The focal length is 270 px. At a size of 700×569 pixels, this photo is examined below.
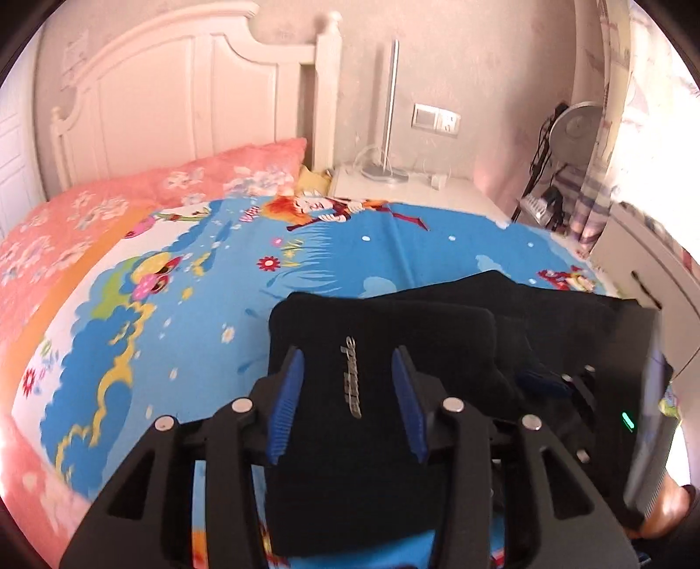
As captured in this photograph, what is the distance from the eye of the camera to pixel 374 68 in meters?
0.666

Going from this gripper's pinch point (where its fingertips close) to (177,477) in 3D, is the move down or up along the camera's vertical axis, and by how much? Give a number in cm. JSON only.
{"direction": "down", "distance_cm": 1.7}

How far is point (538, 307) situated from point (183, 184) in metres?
0.854

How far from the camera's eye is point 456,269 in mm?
389

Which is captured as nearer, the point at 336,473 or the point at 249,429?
the point at 249,429

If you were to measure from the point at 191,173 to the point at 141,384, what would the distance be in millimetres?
689

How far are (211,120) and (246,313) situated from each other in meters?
0.833

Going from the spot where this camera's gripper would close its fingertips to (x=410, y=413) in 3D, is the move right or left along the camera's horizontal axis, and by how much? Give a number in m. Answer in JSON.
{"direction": "right", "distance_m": 0.021}

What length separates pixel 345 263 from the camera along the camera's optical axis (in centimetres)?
38.0

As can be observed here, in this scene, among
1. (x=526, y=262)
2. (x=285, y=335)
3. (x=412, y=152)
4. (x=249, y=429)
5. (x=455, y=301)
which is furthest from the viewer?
(x=412, y=152)

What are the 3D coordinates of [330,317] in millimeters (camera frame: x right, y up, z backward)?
(-16, -25, -244)

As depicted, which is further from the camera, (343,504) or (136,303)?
(136,303)

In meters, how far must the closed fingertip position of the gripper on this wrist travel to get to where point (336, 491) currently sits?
0.100

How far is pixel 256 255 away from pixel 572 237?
2.840ft

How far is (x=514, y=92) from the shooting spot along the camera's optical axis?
64.9 centimetres

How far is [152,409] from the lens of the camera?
0.194 m

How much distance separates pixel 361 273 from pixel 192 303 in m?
0.228

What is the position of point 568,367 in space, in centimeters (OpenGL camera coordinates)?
(26.4, -9.4, -23.6)

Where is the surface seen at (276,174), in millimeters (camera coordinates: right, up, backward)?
(-183, 289, -628)

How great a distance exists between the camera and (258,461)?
0.064m

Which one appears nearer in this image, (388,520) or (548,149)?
(388,520)

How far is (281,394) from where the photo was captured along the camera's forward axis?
0.086m

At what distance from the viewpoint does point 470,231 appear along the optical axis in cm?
49.1

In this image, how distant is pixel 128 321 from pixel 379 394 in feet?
1.095

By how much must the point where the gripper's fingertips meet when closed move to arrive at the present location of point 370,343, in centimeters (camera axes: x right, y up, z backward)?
(1.8, -1.2, -10.1)

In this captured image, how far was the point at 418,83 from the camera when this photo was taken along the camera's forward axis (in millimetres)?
693

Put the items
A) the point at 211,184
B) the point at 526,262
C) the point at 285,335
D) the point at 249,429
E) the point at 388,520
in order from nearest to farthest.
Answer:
the point at 249,429, the point at 388,520, the point at 285,335, the point at 526,262, the point at 211,184
